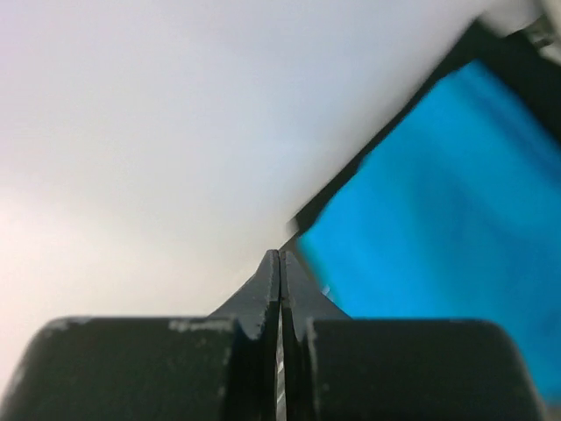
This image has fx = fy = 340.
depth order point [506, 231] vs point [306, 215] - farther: point [306, 215]
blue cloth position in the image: [438, 202]
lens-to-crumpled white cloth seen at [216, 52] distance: not visible
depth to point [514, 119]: 236 millimetres
